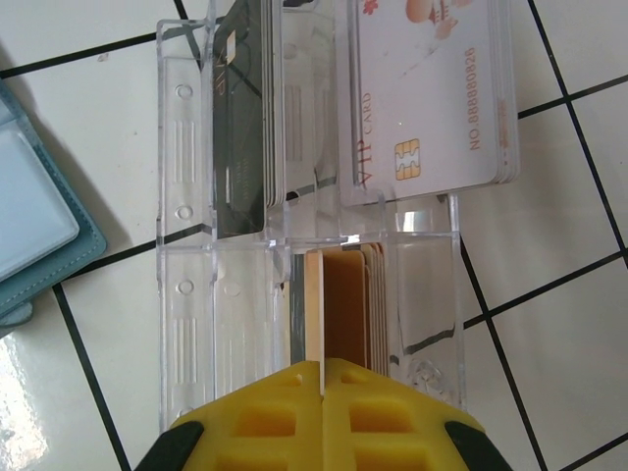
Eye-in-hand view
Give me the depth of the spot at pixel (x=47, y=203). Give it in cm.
It's about 17.2 centimeters away.
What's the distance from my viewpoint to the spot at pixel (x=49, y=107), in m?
0.184 meters, roughly.
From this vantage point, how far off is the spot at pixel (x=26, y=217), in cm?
About 16.8 centimeters from the camera.
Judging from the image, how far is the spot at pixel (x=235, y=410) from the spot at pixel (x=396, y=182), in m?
That's roughly 0.078 meters.
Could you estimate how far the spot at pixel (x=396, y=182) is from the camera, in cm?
Maybe 11.7 centimeters.
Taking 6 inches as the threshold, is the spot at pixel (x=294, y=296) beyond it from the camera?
no
